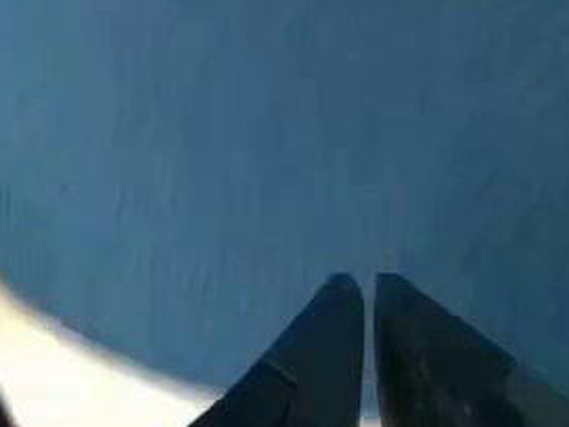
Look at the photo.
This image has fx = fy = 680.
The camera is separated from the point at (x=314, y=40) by thirteen centimetres.
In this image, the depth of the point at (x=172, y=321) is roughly sixteen centimetres.
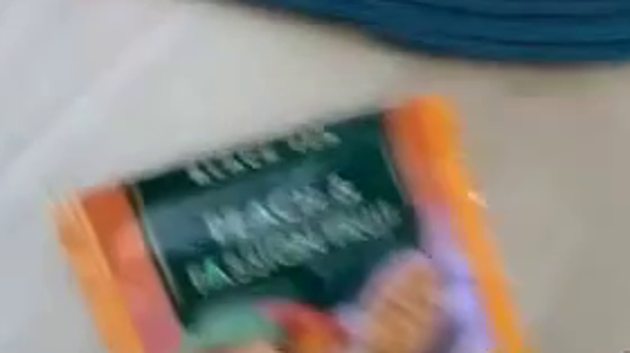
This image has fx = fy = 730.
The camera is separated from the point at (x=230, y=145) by thirteen centimetres.
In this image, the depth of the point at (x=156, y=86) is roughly thirteen centimetres.
